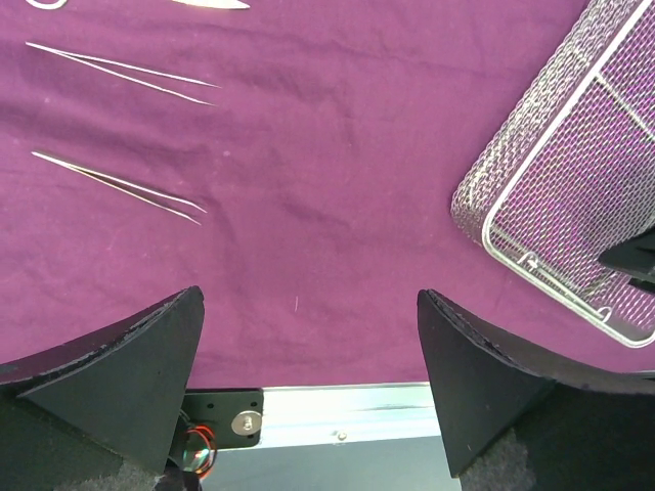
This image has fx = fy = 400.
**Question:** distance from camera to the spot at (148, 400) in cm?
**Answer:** 10.4 cm

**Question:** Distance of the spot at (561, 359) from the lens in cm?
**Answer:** 8.4 cm

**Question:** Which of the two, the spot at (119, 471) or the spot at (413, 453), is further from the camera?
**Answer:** the spot at (413, 453)

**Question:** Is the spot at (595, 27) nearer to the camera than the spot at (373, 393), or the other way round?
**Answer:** the spot at (595, 27)

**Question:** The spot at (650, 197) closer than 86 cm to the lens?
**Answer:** yes

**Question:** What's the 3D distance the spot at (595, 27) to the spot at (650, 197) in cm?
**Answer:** 20.1 cm

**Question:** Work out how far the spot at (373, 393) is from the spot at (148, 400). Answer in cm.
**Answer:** 34.8 cm

